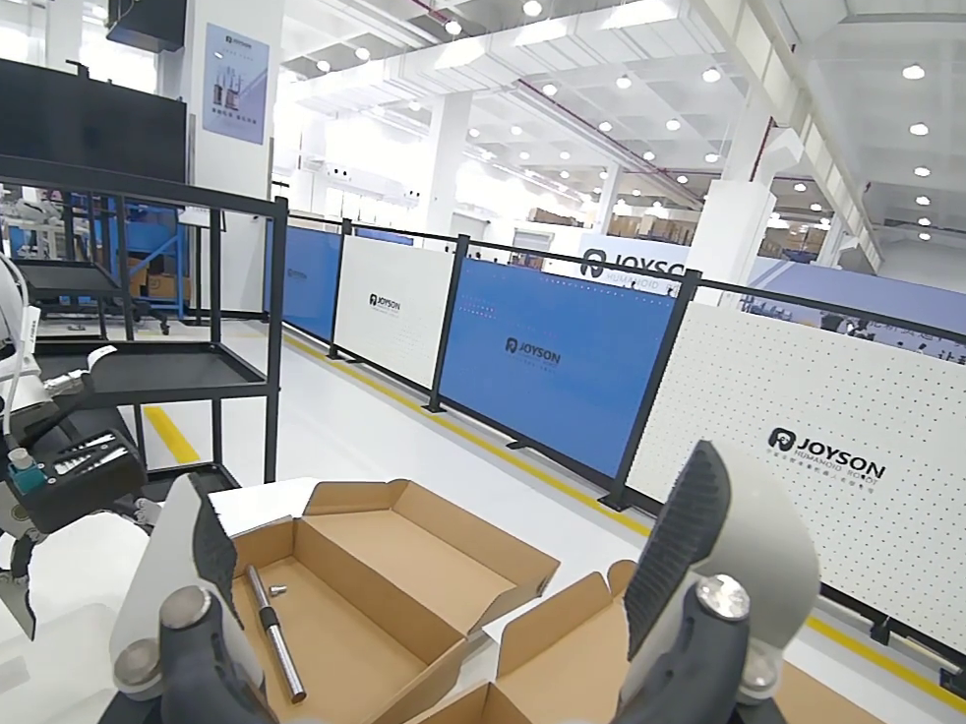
estimated width of the poster at column 237, row 63 ... 0.33 meters
the poster at column 237, row 63 estimated length ... 0.55 meters
